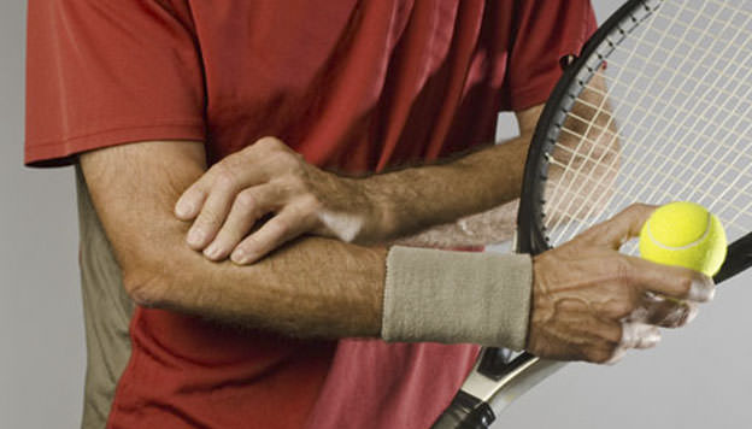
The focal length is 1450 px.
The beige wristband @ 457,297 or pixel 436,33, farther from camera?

pixel 436,33

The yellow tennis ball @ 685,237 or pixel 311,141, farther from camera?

pixel 311,141

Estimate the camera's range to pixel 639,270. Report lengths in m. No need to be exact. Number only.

1.10

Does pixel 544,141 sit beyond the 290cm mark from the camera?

no

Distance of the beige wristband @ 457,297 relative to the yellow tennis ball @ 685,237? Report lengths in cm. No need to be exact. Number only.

18

